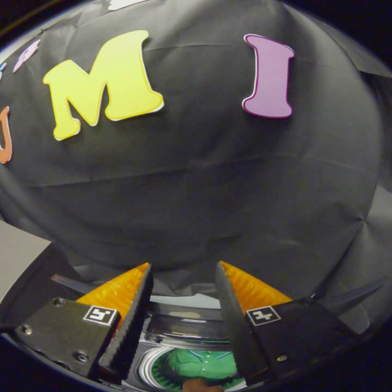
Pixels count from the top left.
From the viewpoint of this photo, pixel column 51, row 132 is 38.0 cm away.
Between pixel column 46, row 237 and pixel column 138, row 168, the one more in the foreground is pixel column 138, row 168.
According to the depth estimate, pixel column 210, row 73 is 29.8 cm from the camera.
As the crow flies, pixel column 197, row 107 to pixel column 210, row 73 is 10.2 cm.
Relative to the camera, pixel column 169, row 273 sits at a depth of 80.9 cm.
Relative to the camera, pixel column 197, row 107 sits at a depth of 35.6 cm.
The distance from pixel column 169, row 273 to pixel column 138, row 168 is 63.3 cm.
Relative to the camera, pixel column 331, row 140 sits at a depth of 34.5 cm.
